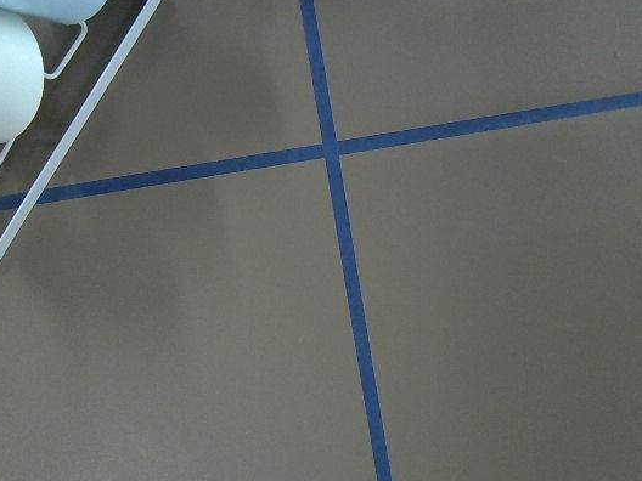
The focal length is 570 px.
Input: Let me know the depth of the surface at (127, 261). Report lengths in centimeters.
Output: 39.7
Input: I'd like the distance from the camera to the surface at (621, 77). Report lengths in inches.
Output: 15.6
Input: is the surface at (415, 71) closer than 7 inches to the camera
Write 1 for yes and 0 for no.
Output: 0
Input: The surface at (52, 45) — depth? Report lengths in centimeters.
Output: 39.3
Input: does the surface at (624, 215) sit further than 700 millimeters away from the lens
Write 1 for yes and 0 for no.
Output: 0
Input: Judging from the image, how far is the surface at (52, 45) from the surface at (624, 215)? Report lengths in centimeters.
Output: 41.6
